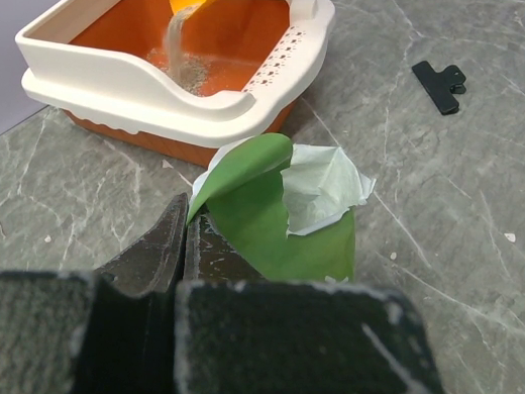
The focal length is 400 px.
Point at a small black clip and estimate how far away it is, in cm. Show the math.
Position in the image: (441, 85)
Opposite edges: (428, 93), (460, 71)
Size in the image = sqrt((460 - 428)^2 + (93 - 71)^2) = 39 px
Actual size: about 4.9 cm
Distance = focal length * actual size / size in the image = 400 * 4.9 / 39 = 50.3 cm
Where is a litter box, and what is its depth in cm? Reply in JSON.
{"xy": [261, 35], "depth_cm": 59.2}
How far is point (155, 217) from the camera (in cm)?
48.1
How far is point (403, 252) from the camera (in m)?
0.381
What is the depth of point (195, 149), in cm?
46.4
